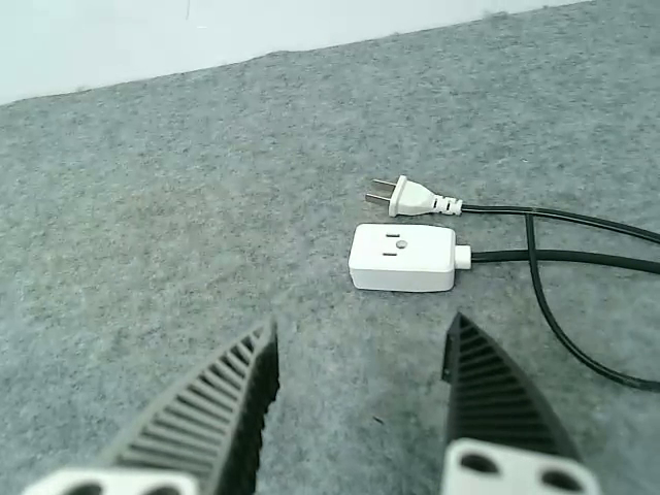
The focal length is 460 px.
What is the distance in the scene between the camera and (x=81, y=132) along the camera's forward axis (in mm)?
401

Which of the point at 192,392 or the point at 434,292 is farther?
the point at 434,292

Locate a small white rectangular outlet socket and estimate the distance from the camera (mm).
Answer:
(402, 257), 225 mm

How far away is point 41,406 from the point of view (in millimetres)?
230

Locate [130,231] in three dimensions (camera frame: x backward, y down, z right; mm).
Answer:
(-304, -10, -128)

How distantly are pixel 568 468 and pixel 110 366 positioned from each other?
0.730 feet

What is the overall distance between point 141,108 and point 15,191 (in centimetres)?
12.0

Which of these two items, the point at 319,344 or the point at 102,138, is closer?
the point at 319,344

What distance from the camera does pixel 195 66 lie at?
437 millimetres

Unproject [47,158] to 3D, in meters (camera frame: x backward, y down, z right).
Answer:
(-0.384, -0.073, -0.230)

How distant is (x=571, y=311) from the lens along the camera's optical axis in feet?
0.687

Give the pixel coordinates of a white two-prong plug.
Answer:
(413, 197)

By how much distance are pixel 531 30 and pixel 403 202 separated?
21.6 centimetres

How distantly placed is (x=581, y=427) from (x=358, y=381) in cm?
8.9

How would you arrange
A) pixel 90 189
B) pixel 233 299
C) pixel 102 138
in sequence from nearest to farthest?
pixel 233 299 → pixel 90 189 → pixel 102 138

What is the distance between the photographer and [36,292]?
0.930 feet

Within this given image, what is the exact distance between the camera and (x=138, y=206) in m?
0.319

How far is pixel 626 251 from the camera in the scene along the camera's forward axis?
0.736 feet

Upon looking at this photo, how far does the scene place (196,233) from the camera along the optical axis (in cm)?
29.1
